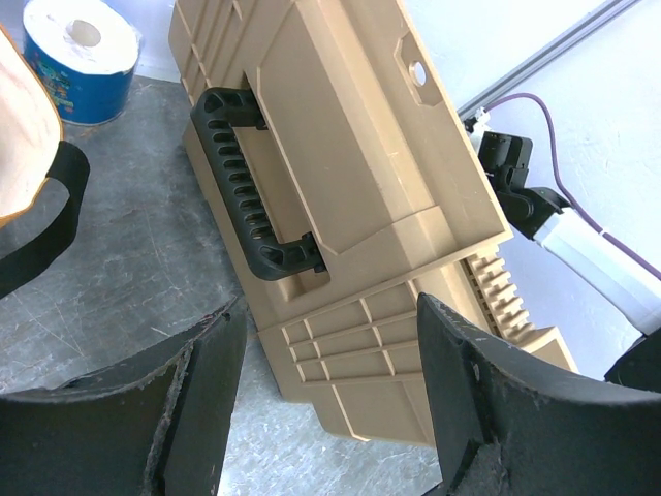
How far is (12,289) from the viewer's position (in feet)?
1.318

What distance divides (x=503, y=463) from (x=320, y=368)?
0.265 m

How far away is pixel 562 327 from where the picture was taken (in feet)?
2.891

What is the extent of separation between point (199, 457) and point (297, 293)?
0.815ft

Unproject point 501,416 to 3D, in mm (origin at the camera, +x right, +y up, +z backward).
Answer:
(30, -30, -73)

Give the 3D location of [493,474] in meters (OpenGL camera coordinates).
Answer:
(0.030, -0.043, -0.077)

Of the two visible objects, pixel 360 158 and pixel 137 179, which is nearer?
pixel 360 158

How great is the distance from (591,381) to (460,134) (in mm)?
168

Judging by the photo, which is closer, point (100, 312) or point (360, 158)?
point (360, 158)

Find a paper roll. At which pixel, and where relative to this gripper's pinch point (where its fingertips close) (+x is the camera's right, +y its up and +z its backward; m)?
[77, 47], offset (-0.281, 0.241, -0.289)

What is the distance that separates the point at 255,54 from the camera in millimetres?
278

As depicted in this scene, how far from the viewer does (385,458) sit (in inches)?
24.23

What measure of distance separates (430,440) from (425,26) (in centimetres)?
69.1

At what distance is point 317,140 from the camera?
252 millimetres

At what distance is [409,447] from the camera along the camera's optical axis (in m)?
0.648

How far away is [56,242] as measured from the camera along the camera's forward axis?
363 millimetres

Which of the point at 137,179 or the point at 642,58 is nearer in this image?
the point at 137,179

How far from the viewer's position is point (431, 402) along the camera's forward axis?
4.89 inches
